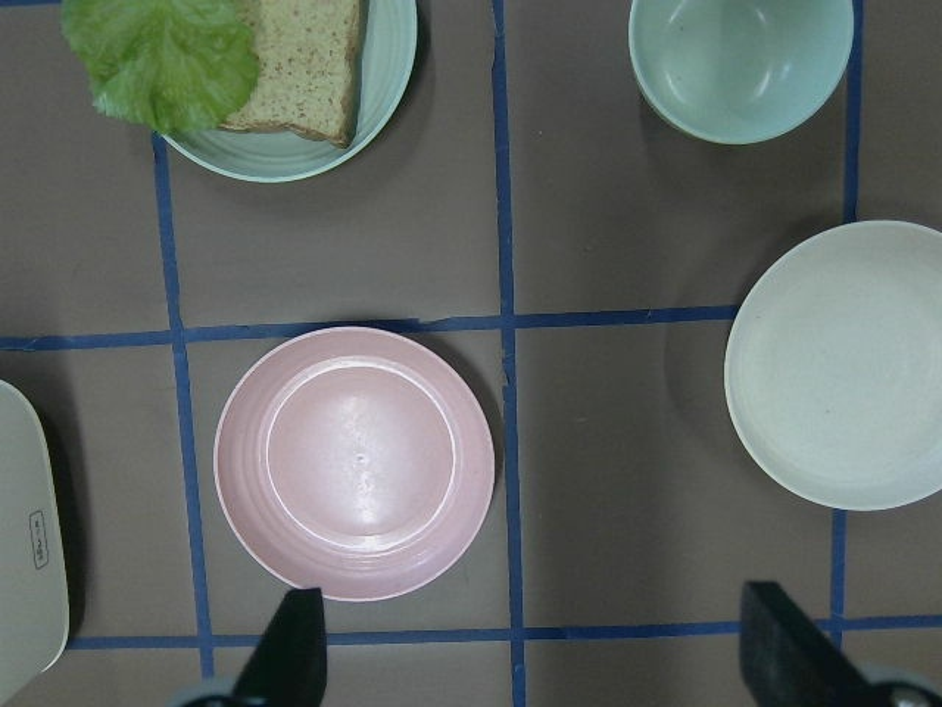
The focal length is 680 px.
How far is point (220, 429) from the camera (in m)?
0.487
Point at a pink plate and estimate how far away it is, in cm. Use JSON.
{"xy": [355, 449], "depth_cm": 51.0}
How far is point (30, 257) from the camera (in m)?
0.497
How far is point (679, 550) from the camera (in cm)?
51.3
